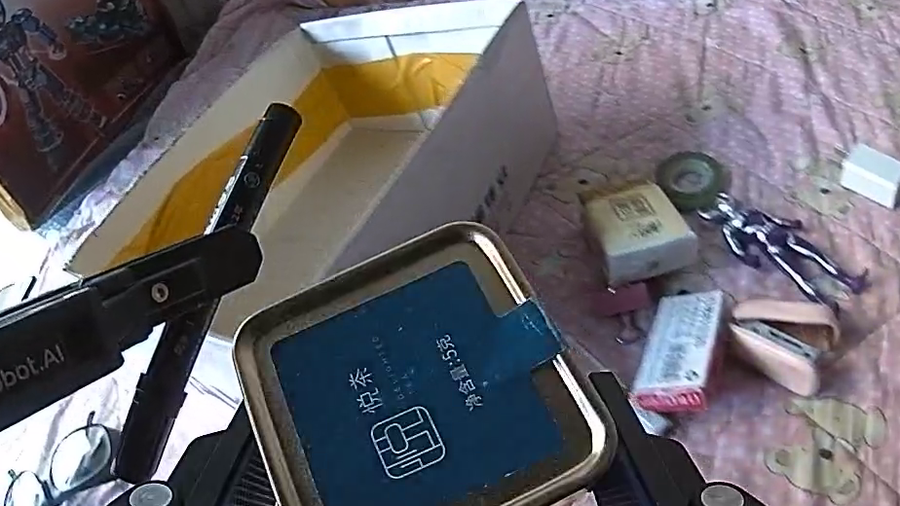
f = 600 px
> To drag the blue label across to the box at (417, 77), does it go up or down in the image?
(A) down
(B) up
(B) up
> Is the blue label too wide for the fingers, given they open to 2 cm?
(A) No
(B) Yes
(B) Yes
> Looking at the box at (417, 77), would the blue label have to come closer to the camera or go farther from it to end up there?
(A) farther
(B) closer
(A) farther
